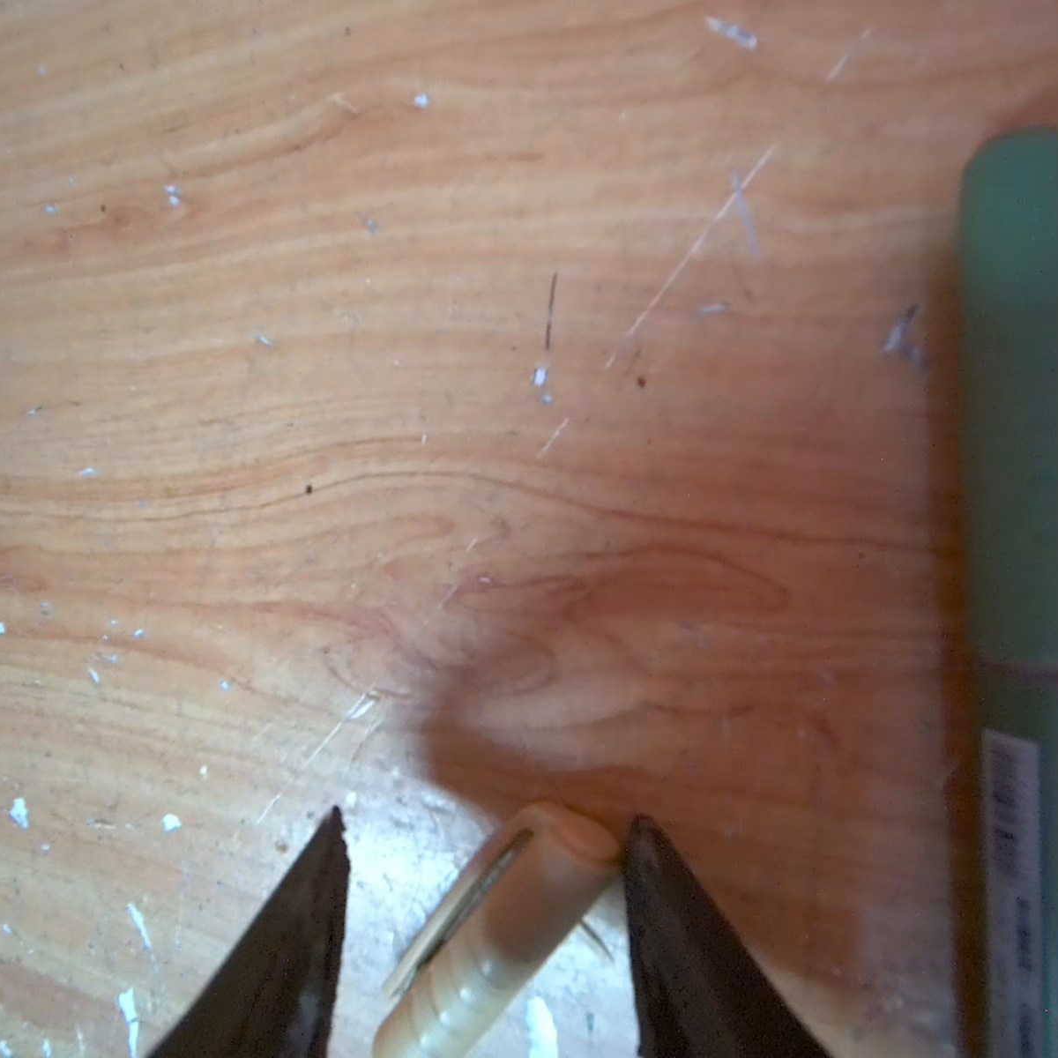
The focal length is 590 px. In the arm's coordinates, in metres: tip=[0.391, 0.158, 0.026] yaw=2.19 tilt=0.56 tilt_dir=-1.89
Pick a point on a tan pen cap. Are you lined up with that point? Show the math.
Tan pen cap: at (501, 926)
Going straight down, the gripper lands at: (505, 834)
Error right in the picture: about 0.001 m
Error up in the picture: about -0.011 m
Picture right, in the arm's axes = (cos(yaw), sin(yaw)) = (cos(2.19), sin(2.19)) = (-0.580, 0.814)
Picture up, in the arm's axes = (-sin(yaw), cos(yaw)) = (-0.814, -0.580)
Move = error right * picture right + error up * picture up = 0.001 * (-0.580, 0.814) + (-0.011) * (-0.814, -0.580) = (0.008, 0.007) m
Goal = tip + move = (0.391, 0.158) + (0.008, 0.007) = (0.399, 0.165) m
Length of the move = sqrt(0.008^2 + 0.007^2) = 0.011 m
Lined up (within 0.02 m)? 0.011 < 0.02, so yes
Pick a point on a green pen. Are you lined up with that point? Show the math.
Green pen: at (1035, 871)
Going straight down, the gripper lands at: (505, 834)
Error right in the picture: about 0.069 m
Error up in the picture: about 0.012 m (measured parallel to the ground, though from here the point appears below the landing spot)
Picture right, in the arm's axes = (cos(yaw), sin(yaw)) = (cos(2.19), sin(2.19)) = (-0.580, 0.814)
Picture up, in the arm's axes = (-sin(yaw), cos(yaw)) = (-0.814, -0.580)
Move = error right * picture right + error up * picture up = 0.069 * (-0.580, 0.814) + 0.012 * (-0.814, -0.580) = (-0.050, 0.049) m
Goal = tip + move = (0.391, 0.158) + (-0.050, 0.049) = (0.341, 0.207) m
Length of the move = sqrt((-0.050)^2 + 0.049^2) = 0.070 m
Lined up (within 0.02 m)? 0.070 >= 0.02, so no
